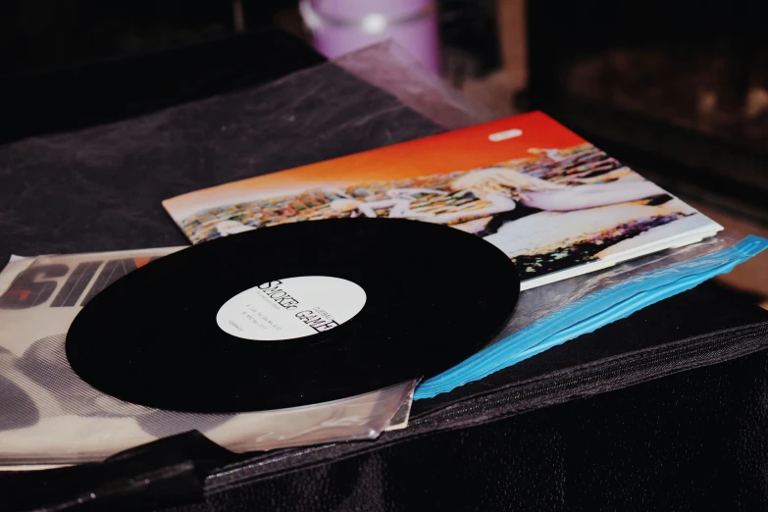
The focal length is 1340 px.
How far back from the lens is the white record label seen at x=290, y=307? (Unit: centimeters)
86.3 cm
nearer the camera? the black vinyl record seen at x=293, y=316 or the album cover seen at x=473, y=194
the black vinyl record
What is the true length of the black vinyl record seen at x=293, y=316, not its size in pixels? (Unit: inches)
11.3 in
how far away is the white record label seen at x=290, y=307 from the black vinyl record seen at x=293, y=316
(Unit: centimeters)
1.1 cm
